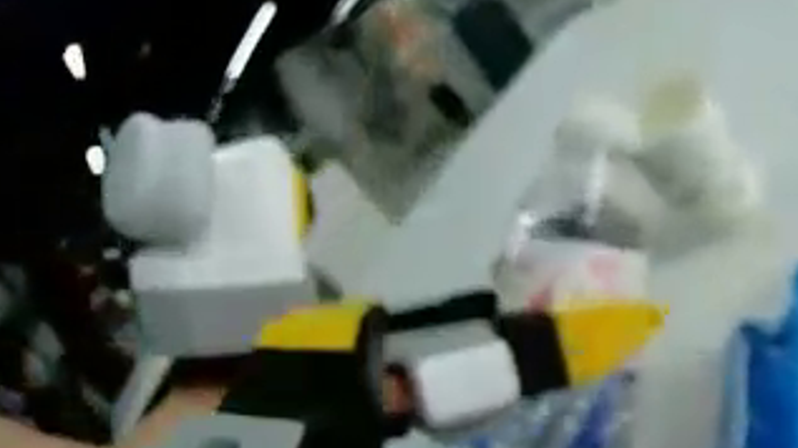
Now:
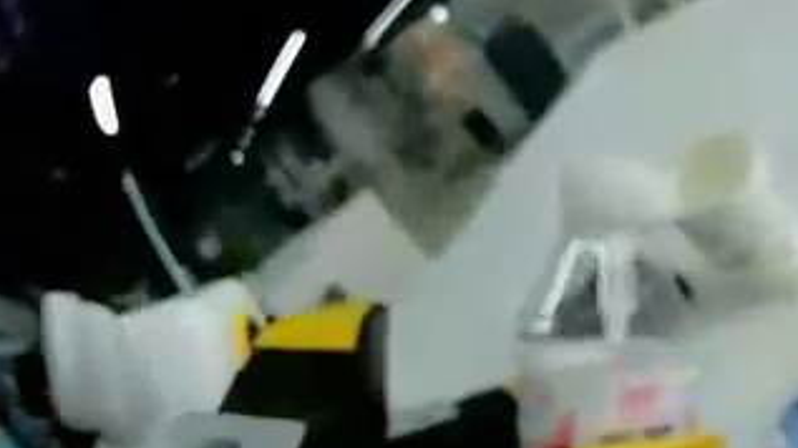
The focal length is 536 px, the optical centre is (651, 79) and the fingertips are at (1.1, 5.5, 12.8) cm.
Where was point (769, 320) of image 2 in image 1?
[718, 257]
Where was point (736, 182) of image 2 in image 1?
[687, 114]
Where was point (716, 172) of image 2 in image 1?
[670, 107]
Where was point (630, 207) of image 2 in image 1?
[596, 129]
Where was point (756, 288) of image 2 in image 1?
[705, 226]
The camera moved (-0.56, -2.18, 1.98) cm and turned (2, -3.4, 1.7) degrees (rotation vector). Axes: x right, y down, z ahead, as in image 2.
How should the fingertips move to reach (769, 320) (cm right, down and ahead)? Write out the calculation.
Same point in image 1: (718, 257)
Lens distortion: too large to triangulate
Depth: about 27.3 cm
Right of the camera: about 6.6 cm
Down from the camera: about 13.5 cm
From the fingertips = (right, down, depth) - fingertips = (6.6, 13.5, 27.3) - (1.1, 5.5, 12.8) = (5.5, 8.0, 14.5) cm
Between the fingers? no
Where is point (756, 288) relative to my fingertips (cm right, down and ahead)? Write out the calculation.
Same point in image 1: (705, 226)
Lens distortion: too large to triangulate
Depth: about 29.6 cm
Right of the camera: about 6.2 cm
Down from the camera: about 12.3 cm
From the fingertips = (right, down, depth) - fingertips = (6.2, 12.3, 29.6) - (1.1, 5.5, 12.8) = (5.1, 6.8, 16.8) cm
Between the fingers? no
